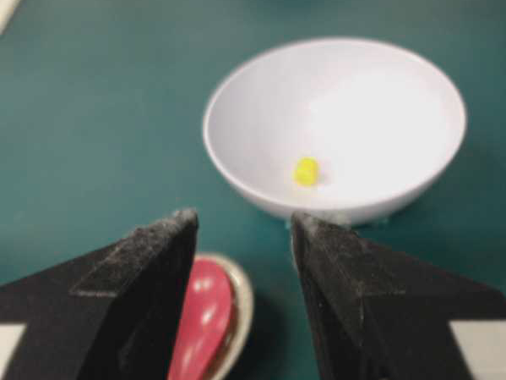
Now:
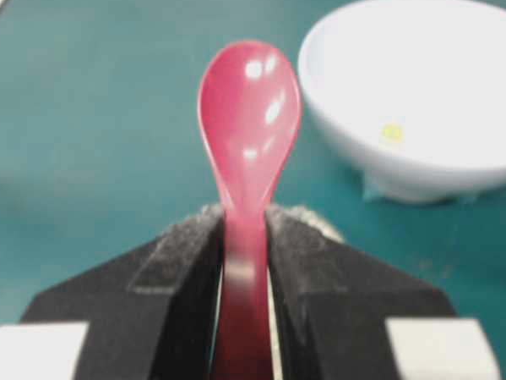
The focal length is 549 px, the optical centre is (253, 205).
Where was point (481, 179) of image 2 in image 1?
[358, 215]
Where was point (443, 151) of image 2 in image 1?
[359, 174]
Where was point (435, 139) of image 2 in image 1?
[353, 163]
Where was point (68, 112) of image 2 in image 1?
[28, 169]
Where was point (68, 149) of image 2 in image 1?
[26, 206]
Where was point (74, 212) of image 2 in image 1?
[28, 266]
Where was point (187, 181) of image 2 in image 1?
[127, 227]
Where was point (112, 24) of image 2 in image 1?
[72, 77]
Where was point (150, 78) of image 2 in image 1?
[102, 127]
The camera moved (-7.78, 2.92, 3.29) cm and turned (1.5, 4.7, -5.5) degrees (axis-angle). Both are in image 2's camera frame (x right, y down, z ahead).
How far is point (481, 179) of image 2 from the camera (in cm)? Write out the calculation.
Same point in image 1: (358, 215)
Lens distortion: small
Without the rotation = (358, 215) rotated by (-1.5, -4.7, 5.5) degrees = (310, 237)
Shift in x = 310 − 481 = -171 px
Pixels from centre = 310 − 253 = 57 px
Depth = (focal length × move right − pixels from centre × move ahead) ÷ shift = (549 × (-7.78) − 57 × 3.29) ÷ (-171) = (-4271.22 − 187.53) ÷ (-171) = -4458.75 ÷ (-171) = 26.1 cm
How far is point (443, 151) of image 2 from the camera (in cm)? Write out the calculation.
Same point in image 1: (359, 174)
Lens distortion: small
Without the rotation = (359, 174) rotated by (-1.5, -4.7, 5.5) degrees = (315, 197)
Shift in x = 315 − 443 = -128 px
Pixels from centre = 315 − 253 = 62 px
Depth = (focal length × move right − pixels from centre × move ahead) ÷ shift = (549 × (-7.78) − 62 × 3.29) ÷ (-128) = (-4271.22 − 203.98) ÷ (-128) = -4475.2 ÷ (-128) = 35.0 cm
